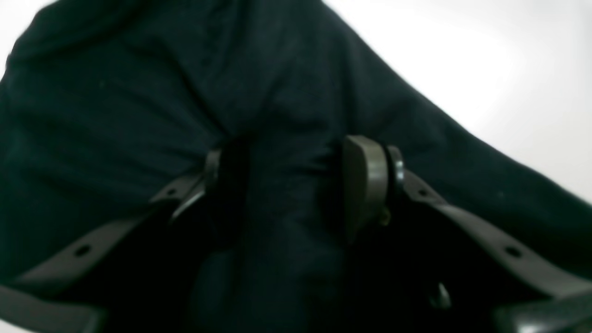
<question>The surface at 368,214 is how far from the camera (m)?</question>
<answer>0.084 meters</answer>
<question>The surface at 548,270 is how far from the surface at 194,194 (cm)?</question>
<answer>9.1 centimeters</answer>
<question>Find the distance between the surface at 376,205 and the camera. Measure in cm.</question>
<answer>8.2 centimeters</answer>
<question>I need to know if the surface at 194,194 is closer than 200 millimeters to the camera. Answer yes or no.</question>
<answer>Yes</answer>
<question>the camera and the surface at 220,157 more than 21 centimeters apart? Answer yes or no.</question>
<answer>No</answer>
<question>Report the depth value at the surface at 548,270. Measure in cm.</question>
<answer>5.0 centimeters</answer>
